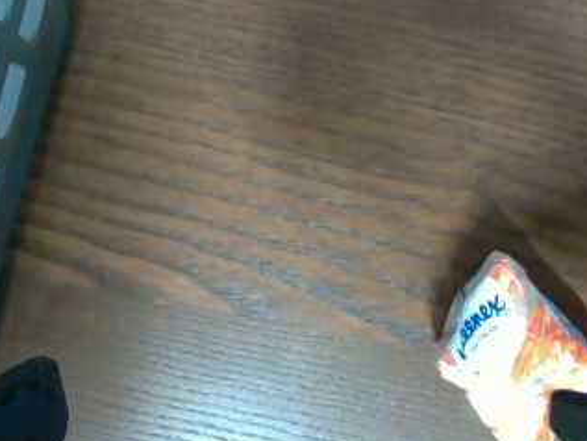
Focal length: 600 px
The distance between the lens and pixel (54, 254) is 27.1 cm.
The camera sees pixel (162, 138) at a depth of 26.8 cm.
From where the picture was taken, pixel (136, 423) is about 26.6 cm away.
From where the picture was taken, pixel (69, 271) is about 27.0 cm away.
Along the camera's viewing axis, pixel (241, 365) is 26.3 cm out.
